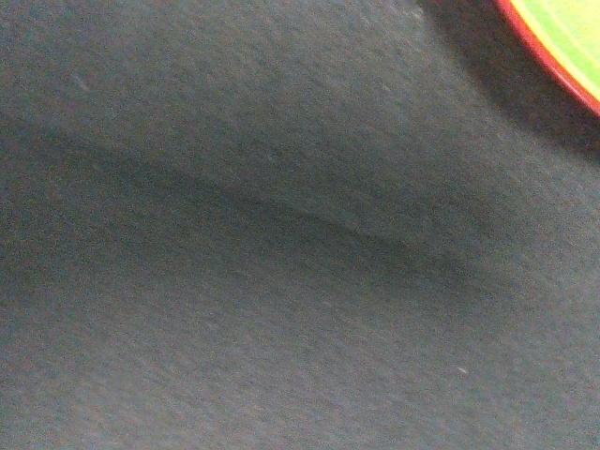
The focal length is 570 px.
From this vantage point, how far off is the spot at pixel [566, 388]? 147 millimetres.
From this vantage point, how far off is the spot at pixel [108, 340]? 150 millimetres.
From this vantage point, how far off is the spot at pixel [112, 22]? 149 millimetres.
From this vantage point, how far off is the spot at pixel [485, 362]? 148 millimetres.
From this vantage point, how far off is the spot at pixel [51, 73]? 149 millimetres.
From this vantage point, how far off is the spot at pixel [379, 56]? 148 millimetres.
